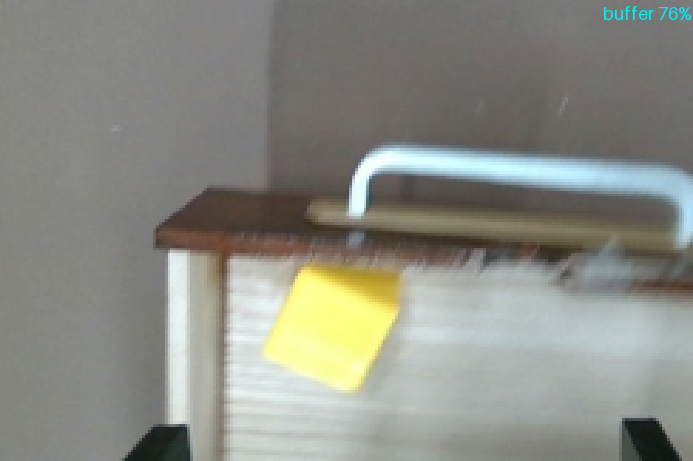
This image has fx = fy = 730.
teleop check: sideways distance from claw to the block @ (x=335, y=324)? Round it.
Left by 4 centimetres.
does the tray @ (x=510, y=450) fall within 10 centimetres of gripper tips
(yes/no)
No.
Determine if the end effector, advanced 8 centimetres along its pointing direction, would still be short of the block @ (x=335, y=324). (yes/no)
Yes.
